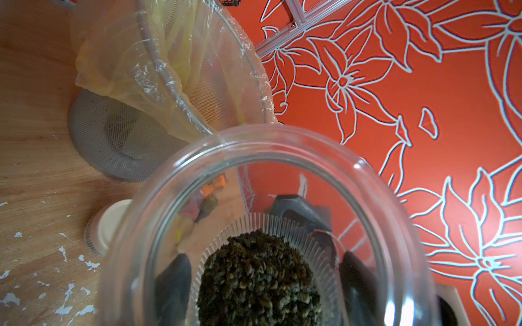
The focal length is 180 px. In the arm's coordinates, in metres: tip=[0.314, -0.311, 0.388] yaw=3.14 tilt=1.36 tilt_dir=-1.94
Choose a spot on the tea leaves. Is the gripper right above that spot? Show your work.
Tea leaves: at (257, 282)
Spot straight below the gripper: (26, 296)
Error right in the image ≈ -0.018 m (measured in the arm's xy plane; from this camera angle, the point appears right of the landing spot)
Error up in the image ≈ -0.011 m (measured in the arm's xy plane; from this camera angle, the point appears above the landing spot)
Image right, in the arm's axes = (cos(yaw), sin(yaw)) = (cos(3.14), sin(3.14)) = (-1.000, 0.002)
Image up, in the arm's axes = (-sin(yaw), cos(yaw)) = (-0.002, -1.000)
Move = error right × image right + error up × image up = -0.018 × (-1.000, 0.002) + (-0.011) × (-0.002, -1.000) = (0.018, 0.011) m
Goal = tip + move = (0.314, -0.311) + (0.018, 0.011) = (0.332, -0.300) m
Distance to move = √(0.018² + 0.011²) = 0.021 m
Lined up (within 0.02 m)? 0.021 ≥ 0.02, so no
